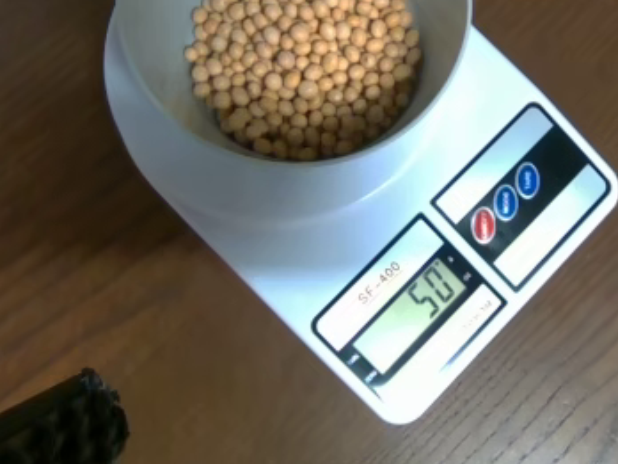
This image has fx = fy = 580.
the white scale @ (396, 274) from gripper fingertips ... 15.2 cm
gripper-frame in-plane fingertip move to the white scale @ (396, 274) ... right: 0.1 cm and down: 6.0 cm
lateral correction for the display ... right: 1.7 cm
